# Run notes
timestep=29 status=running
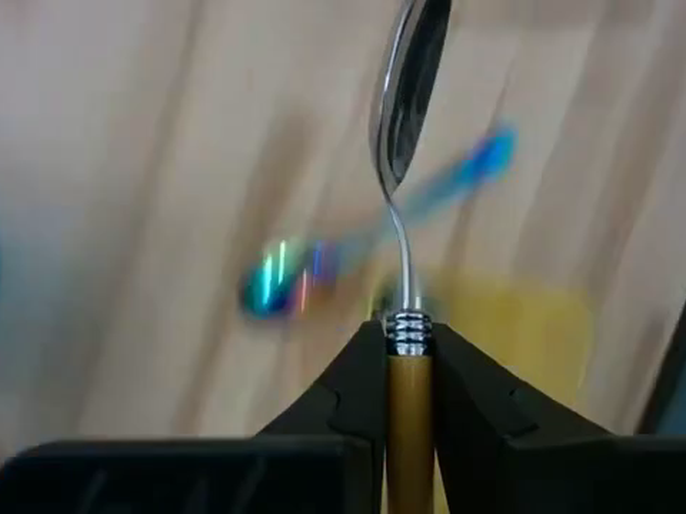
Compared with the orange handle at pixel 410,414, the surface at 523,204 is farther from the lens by 21.7 centimeters.
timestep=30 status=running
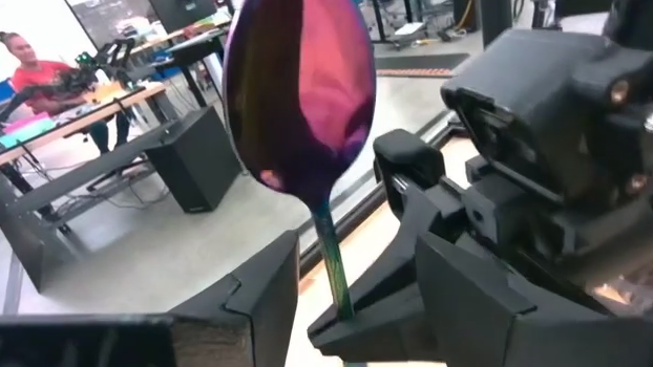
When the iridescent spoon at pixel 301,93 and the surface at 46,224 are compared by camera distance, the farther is the surface at 46,224.
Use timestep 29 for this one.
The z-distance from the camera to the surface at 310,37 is 27.6 centimeters.
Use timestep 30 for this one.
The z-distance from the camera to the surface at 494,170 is 14.7 centimeters.
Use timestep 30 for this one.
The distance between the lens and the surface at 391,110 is 293.5 centimeters.
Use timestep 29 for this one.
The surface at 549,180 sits 30.2 centimeters from the camera.
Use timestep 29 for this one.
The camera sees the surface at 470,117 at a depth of 29.1 centimeters.
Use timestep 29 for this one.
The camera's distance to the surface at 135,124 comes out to 27.2 centimeters.
